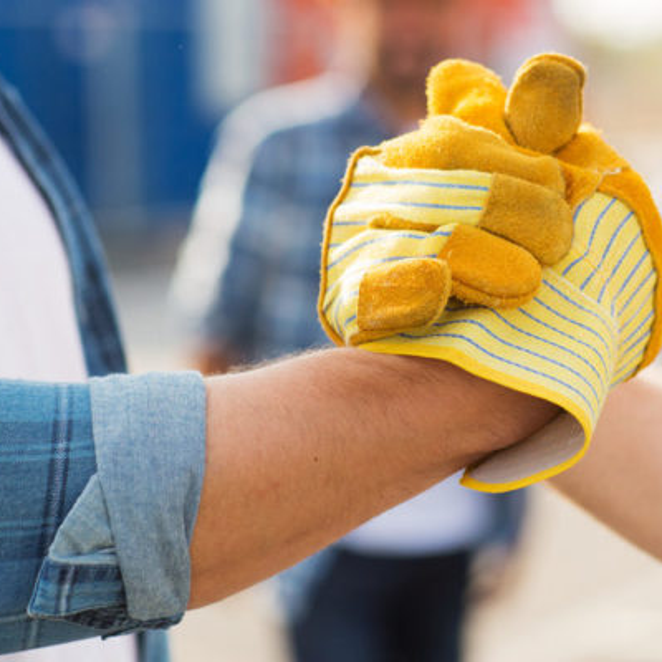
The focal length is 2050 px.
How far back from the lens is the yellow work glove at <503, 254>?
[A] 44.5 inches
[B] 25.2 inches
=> [A] 44.5 inches
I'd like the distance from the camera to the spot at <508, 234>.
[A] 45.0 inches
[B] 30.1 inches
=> [A] 45.0 inches
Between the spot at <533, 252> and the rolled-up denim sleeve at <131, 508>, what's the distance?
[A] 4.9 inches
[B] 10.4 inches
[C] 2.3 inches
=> [B] 10.4 inches
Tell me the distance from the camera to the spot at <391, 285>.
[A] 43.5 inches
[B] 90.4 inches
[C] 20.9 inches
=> [A] 43.5 inches
